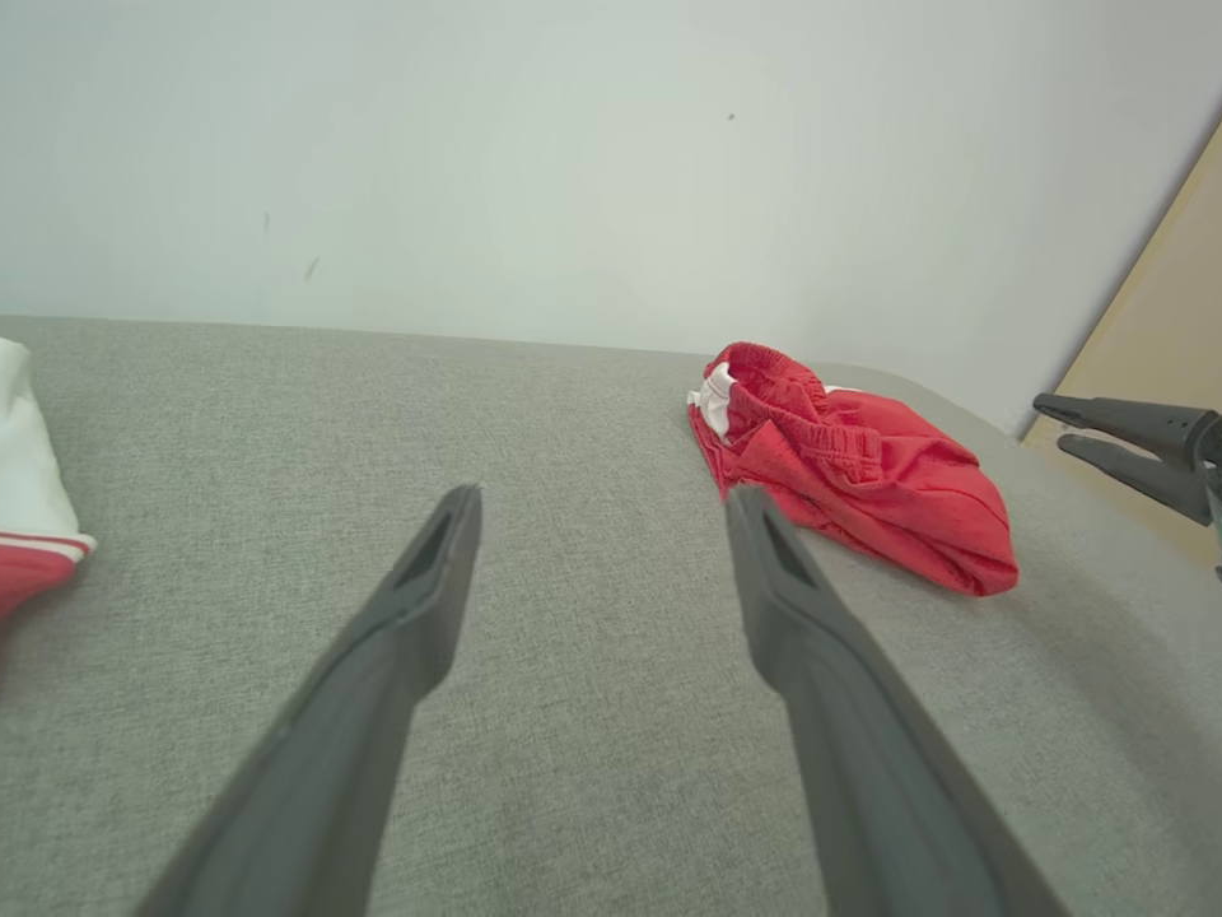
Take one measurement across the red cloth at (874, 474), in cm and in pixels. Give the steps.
True size ≈ 15.0 cm
Edge pixels: (729, 416), (1007, 527)
Size in the image = √((1007 - 729)² + (527 - 416)²) = 299 px
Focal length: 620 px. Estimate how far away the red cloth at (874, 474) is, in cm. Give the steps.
Depth = focal length · true size / size in the image = 620 · 15.0 / 299 = 31.1 cm
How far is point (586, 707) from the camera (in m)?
0.209
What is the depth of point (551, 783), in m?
0.187
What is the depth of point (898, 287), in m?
0.766
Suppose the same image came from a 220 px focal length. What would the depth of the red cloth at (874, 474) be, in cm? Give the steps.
Depth = focal length · true size / size in the image = 220 · 15.0 / 299 = 11.0 cm
